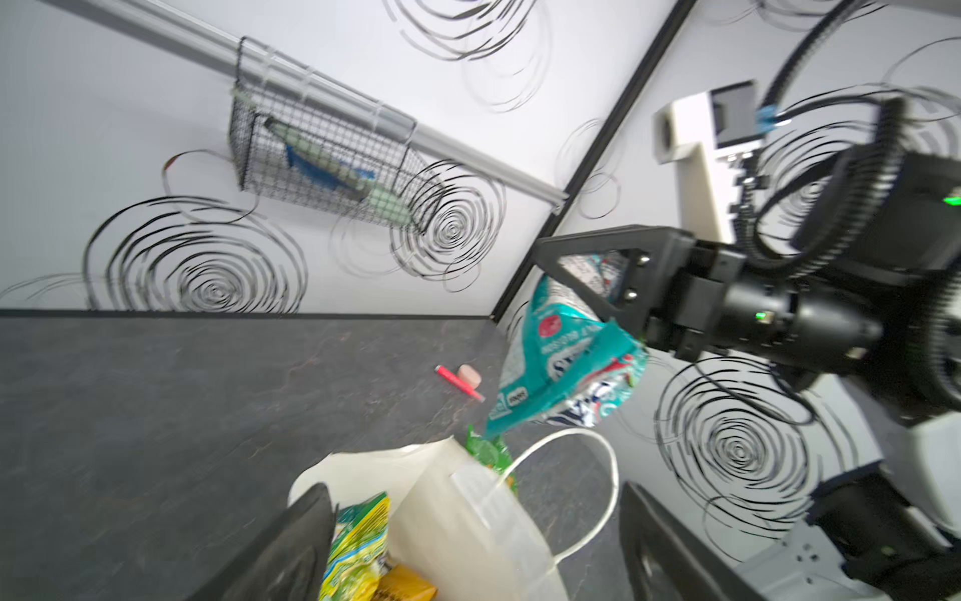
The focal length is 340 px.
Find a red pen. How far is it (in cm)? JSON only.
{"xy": [442, 370], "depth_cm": 78.3}
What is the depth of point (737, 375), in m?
0.686
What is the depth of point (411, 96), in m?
0.596
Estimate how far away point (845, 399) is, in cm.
57.8
